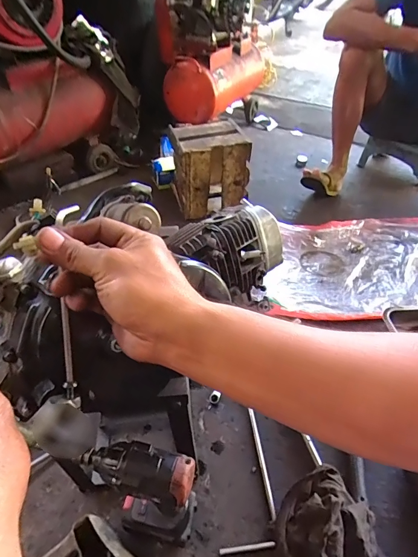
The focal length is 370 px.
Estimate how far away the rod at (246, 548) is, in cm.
59.1
